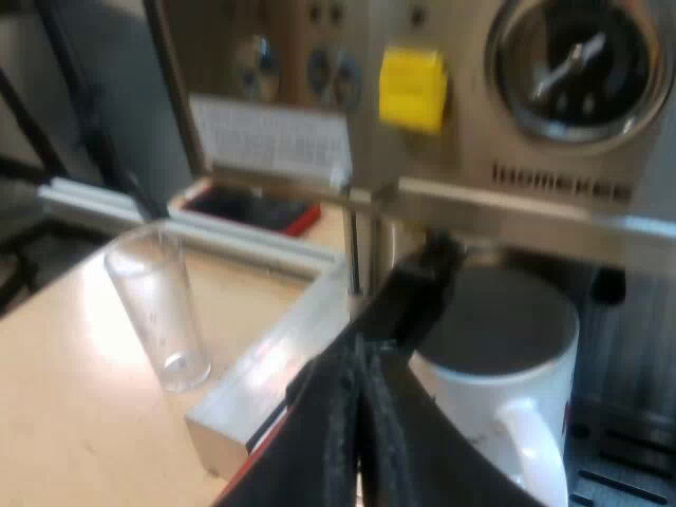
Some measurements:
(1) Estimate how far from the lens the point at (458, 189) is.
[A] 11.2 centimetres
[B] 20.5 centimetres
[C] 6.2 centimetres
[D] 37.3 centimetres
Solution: B
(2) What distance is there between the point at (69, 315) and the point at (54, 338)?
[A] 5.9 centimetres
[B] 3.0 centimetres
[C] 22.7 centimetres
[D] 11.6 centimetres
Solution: B
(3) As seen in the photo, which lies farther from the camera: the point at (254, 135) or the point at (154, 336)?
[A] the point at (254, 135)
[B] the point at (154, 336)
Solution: B
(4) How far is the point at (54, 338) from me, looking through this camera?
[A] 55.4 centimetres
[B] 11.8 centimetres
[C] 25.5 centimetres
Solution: A
